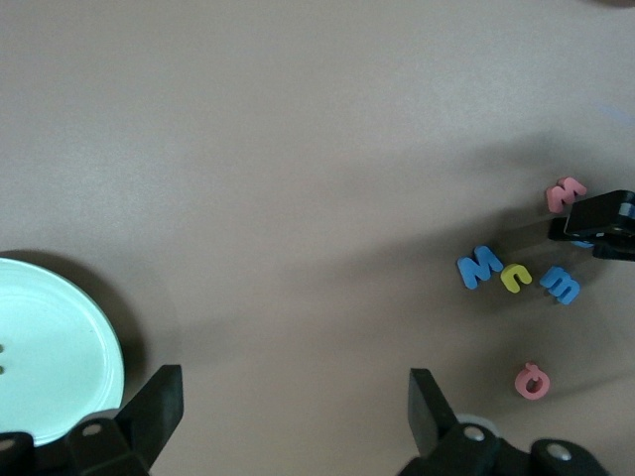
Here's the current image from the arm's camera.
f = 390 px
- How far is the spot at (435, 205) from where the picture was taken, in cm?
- The camera is 35.6 centimetres from the spot at (435, 205).
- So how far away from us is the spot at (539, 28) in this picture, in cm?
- 33.9 centimetres or so.
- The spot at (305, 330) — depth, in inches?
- Roughly 14.3 inches.
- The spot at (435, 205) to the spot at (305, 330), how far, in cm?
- I get 16.8 centimetres.
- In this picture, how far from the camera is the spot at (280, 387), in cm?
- It's 37.0 centimetres away.
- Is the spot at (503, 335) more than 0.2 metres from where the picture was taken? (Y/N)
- Y
